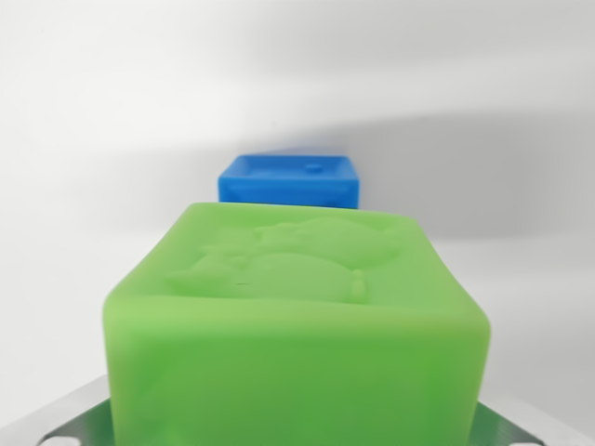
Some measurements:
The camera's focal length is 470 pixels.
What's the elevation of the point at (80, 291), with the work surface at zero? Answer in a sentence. It's 0 mm up.
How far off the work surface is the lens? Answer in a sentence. The camera is at 225 mm.
